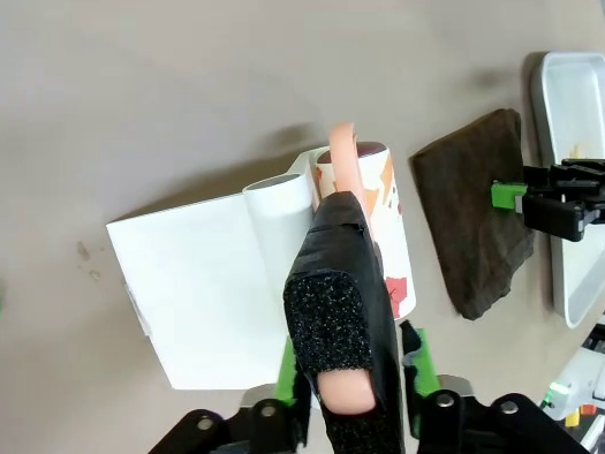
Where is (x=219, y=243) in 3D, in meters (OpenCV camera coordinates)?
(-0.038, 0.008, 0.187)

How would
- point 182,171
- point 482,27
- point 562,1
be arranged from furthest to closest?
1. point 562,1
2. point 482,27
3. point 182,171

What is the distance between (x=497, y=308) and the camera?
15.88 inches

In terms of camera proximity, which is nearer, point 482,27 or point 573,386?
point 482,27

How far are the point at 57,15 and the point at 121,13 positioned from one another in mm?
37

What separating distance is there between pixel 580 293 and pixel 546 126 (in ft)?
0.943

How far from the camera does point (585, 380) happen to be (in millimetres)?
671

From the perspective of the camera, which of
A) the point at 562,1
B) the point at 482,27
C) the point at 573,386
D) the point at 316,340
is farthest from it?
the point at 573,386

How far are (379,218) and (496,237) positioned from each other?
0.673ft

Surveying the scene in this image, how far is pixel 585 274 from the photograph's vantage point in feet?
1.808

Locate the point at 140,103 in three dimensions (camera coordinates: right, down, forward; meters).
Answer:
(-0.088, -0.066, 0.207)

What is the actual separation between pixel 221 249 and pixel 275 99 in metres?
0.110

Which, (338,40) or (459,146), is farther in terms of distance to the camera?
(459,146)

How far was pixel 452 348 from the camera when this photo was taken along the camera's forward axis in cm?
36.6

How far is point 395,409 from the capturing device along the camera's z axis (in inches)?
4.12

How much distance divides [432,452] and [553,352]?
56.3cm

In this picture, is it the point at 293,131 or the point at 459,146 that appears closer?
the point at 293,131

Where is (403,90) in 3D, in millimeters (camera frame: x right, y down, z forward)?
(78, -106, 306)

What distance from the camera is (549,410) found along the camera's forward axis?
0.755m

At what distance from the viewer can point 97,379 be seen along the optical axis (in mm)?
205

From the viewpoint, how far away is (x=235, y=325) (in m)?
0.198

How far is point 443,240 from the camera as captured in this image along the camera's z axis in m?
0.335

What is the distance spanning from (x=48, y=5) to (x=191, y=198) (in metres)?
0.138
